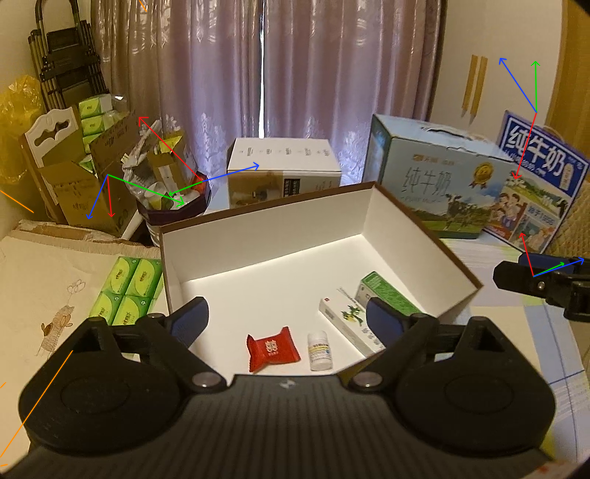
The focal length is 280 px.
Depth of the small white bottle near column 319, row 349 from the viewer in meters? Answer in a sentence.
I'd say 0.31 metres.
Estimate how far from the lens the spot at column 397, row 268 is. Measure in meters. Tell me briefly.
Estimated at 0.43 metres.
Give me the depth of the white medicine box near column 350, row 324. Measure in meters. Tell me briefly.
Approximately 0.34 metres.
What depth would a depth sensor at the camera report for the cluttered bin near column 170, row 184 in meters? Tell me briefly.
About 0.91 metres.
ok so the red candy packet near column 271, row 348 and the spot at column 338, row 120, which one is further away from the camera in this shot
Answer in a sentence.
The spot at column 338, row 120 is the more distant one.
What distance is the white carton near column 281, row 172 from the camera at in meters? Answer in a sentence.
I'd say 0.42 metres.
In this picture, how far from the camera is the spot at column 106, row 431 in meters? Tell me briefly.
Approximately 0.04 metres.
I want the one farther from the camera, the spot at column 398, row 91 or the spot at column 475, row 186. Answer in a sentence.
That's the spot at column 398, row 91.
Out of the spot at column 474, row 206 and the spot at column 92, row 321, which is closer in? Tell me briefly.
The spot at column 92, row 321, I think.
